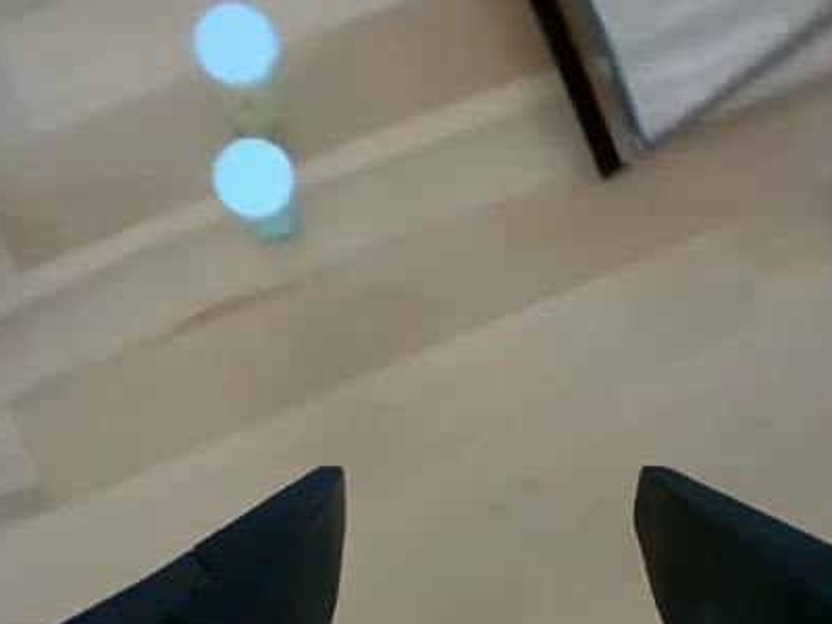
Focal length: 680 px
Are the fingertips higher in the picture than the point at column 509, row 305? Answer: no
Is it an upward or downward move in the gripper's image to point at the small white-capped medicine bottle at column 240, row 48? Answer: up
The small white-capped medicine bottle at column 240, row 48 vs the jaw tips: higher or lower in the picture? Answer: higher
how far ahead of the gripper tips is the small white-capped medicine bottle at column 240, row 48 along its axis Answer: 5.7 inches
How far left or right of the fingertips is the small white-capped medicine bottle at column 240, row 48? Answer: left: 2.8 inches
